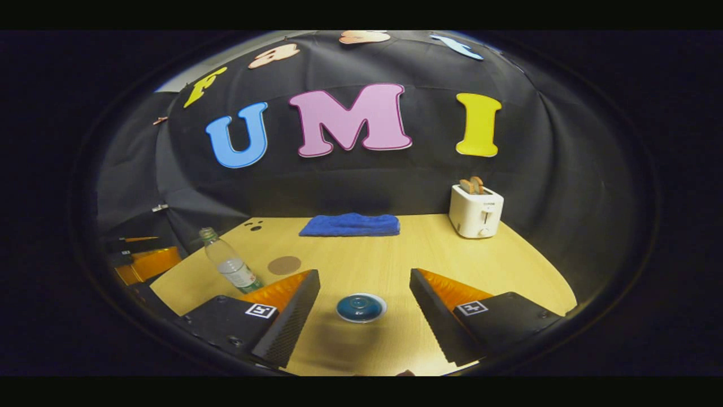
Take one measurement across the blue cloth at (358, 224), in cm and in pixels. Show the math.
True size ~ 35.6 cm
Edges: (306, 224), (399, 224)
Apparent size = 399 - 306 = 93 px
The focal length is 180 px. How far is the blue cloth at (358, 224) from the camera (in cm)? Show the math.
Depth = focal length * true size / apparent size = 180 * 35.6 / 93 = 68.9 cm
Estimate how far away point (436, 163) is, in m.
0.595
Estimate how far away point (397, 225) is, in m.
0.614
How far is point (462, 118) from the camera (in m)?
0.487
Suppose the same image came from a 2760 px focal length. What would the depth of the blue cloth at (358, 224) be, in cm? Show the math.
Depth = focal length * true size / apparent size = 2760 * 35.6 / 93 = 1056.5 cm
